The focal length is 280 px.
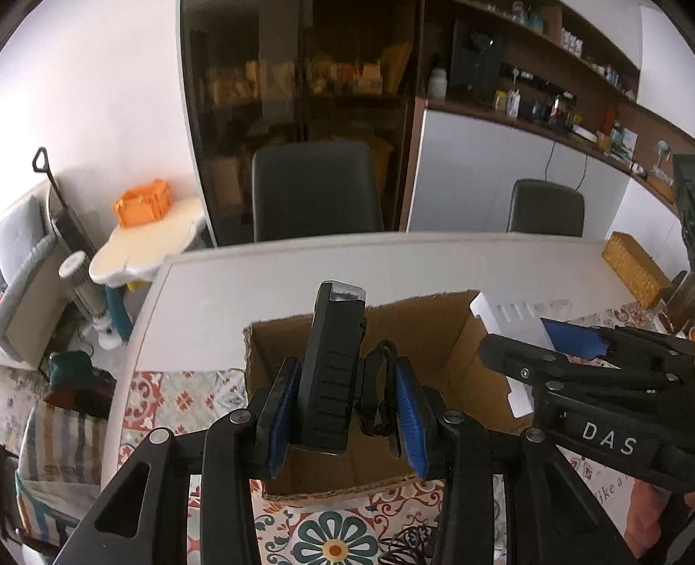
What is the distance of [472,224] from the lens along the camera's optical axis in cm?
114.4

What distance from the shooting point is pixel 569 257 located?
60.2 centimetres

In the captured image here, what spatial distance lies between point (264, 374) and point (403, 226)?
41.67 inches

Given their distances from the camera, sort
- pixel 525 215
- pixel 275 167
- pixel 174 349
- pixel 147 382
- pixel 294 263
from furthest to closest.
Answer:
pixel 275 167
pixel 525 215
pixel 294 263
pixel 174 349
pixel 147 382

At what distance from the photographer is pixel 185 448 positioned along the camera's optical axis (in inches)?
2.42

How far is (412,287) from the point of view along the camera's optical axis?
0.490 m

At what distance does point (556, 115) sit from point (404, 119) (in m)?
0.884

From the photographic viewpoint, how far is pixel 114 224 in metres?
1.282

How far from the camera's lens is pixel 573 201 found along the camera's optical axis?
0.657 meters

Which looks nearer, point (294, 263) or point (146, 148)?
point (294, 263)

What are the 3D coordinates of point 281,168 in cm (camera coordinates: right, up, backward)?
(-19.4, 33.6, -76.7)

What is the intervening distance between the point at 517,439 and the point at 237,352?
385mm

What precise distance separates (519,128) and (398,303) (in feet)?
3.593

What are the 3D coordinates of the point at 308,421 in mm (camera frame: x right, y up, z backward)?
(-13, -46, -85)

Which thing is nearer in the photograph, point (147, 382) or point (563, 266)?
point (147, 382)

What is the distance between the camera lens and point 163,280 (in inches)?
19.20

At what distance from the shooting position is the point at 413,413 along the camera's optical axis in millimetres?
77

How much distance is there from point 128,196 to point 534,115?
7.011 feet

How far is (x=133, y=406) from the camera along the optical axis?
293mm

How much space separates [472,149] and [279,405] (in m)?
1.114

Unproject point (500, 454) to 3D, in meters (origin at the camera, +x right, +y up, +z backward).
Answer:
(0.044, -0.048, -0.060)

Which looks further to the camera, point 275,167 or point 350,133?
point 350,133

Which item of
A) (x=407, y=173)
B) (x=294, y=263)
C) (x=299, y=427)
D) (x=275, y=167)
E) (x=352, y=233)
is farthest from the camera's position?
(x=407, y=173)
